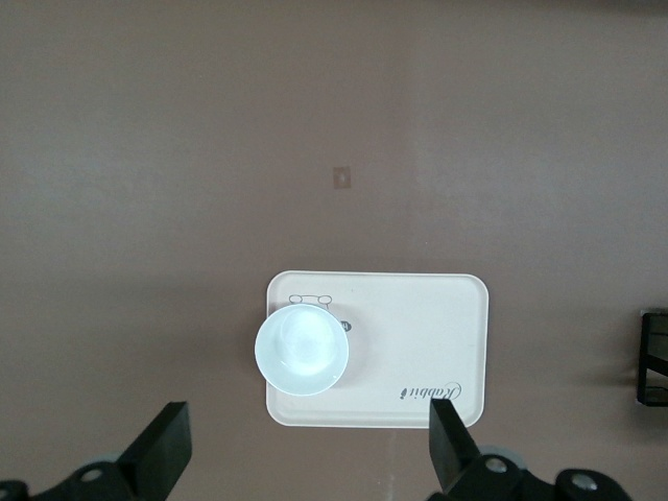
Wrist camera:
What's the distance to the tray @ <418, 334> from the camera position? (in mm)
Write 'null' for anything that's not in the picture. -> 567 mm
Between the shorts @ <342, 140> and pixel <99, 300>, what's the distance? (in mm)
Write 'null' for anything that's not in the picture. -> null
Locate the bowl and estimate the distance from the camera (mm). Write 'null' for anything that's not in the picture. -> <303, 350>, 553 mm
